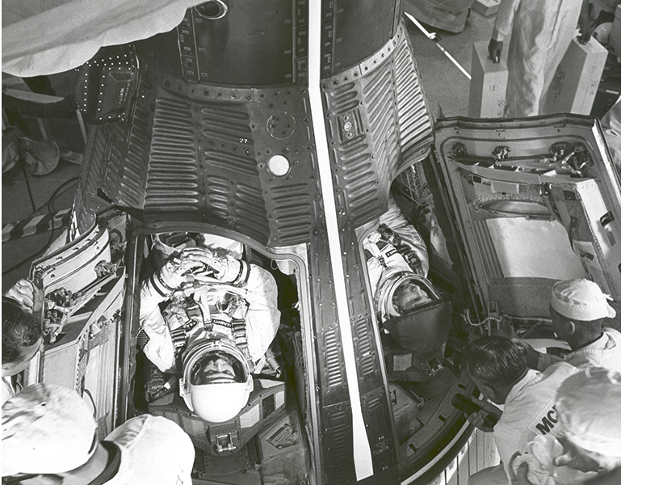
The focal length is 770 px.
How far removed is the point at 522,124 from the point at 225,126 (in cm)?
96

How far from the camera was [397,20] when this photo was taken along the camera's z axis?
7.62 feet

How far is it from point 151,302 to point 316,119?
743 millimetres

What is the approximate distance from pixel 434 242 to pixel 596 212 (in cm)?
52

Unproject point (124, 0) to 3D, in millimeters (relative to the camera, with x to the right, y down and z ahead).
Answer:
(-539, -658, 2084)

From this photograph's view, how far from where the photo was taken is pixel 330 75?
2237mm

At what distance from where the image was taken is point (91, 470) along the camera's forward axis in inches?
86.7

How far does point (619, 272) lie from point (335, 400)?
99 centimetres

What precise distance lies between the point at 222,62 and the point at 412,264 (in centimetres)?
88

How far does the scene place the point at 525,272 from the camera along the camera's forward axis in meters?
2.51

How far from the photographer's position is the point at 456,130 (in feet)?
8.17

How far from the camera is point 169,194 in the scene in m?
2.31

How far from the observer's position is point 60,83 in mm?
2190

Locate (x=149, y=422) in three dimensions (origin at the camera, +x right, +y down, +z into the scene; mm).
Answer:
(-522, 541, 2309)

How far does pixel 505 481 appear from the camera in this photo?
2425 mm

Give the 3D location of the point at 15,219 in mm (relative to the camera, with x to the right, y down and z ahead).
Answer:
(-901, -68, 2243)

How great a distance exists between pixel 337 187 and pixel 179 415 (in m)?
0.84

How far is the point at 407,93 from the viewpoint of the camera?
2.42 metres
